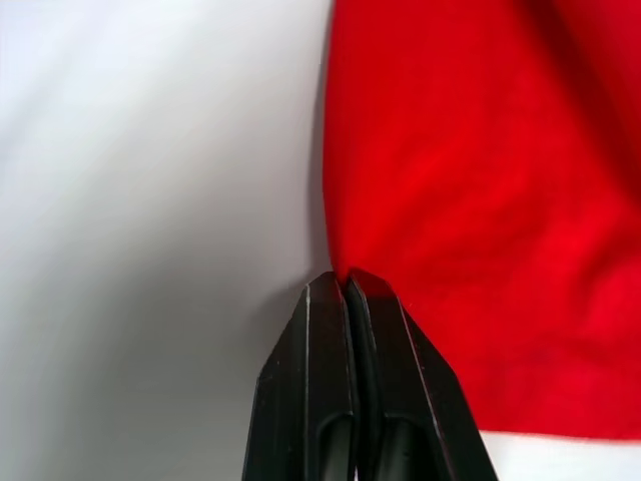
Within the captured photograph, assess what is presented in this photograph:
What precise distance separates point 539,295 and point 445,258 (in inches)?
1.15

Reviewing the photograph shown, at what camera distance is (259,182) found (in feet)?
0.36

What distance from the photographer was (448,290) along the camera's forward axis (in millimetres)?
105

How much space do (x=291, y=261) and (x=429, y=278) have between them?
0.04 m

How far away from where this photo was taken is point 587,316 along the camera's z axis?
10.9cm

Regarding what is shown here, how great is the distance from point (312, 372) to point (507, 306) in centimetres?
6.9

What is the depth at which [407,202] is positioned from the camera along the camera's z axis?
108 millimetres

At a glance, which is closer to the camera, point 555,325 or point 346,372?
point 346,372

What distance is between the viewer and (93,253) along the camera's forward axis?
0.10m

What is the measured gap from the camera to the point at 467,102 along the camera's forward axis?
4.92 inches

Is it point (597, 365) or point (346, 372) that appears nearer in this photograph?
point (346, 372)

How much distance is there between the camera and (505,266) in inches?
4.32

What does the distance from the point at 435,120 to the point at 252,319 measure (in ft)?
0.26

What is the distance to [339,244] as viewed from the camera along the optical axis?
0.10 metres

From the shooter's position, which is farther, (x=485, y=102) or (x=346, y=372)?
(x=485, y=102)

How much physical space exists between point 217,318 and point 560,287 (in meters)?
0.10

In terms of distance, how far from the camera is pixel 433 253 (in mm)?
106

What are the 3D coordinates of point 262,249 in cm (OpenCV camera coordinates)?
(-1.6, 0.3, 10.6)

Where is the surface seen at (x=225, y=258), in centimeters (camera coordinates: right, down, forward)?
(-2.5, 0.5, 10.4)

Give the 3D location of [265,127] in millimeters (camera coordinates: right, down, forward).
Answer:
(-16, -32, 116)
